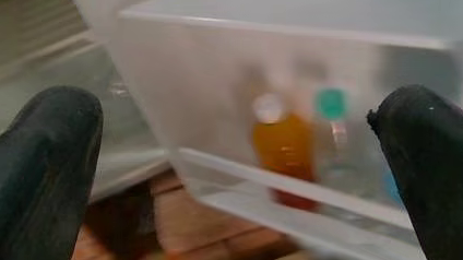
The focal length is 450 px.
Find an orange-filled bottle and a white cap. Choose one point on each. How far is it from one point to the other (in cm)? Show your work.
Orange-filled bottle: pixel (283, 141), depth ≈ 48.8 cm
White cap: pixel (268, 107), depth ≈ 48.3 cm
Difference in the image plane ≈ 4.1 cm
Depth difference = 48.8 - 48.3 = 0.5 cm
Straight-line distance = √(difference in the image plane² + depth difference²) = √(4.1² + 0.5²) = 4.1 cm
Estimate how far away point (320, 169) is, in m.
0.49
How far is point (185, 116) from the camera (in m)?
0.54
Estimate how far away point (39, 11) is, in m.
0.84
